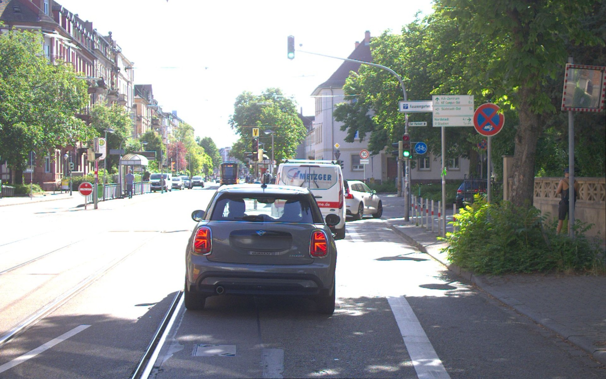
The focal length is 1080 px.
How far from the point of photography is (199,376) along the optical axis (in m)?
8.31

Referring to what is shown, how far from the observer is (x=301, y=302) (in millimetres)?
13326

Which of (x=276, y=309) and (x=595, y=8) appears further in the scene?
(x=595, y=8)

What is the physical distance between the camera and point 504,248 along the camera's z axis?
56.8 feet

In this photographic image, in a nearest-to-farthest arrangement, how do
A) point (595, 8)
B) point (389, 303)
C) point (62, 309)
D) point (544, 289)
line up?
1. point (62, 309)
2. point (389, 303)
3. point (544, 289)
4. point (595, 8)

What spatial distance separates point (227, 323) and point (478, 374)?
133 inches

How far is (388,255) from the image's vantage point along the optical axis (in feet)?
75.0

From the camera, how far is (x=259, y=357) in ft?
30.4

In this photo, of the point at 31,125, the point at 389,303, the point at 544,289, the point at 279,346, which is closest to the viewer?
the point at 279,346

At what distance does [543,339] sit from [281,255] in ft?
9.32

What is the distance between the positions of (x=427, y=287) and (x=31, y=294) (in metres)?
5.73

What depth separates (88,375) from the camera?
8.21 m

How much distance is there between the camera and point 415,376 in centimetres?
860

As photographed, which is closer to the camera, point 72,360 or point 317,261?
point 72,360

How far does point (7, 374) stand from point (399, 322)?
4.78 meters

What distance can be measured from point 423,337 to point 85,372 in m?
3.73

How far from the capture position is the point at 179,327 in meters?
11.0

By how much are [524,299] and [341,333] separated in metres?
4.60

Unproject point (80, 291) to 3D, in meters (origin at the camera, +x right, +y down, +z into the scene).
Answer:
(-2.95, 1.40, 14.48)

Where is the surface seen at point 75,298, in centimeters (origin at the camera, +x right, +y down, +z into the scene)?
(-282, 140, 1355)

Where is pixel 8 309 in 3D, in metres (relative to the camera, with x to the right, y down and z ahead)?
(-3.32, 1.40, 12.29)

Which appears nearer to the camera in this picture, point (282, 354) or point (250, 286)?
point (282, 354)

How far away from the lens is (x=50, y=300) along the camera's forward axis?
43.3ft
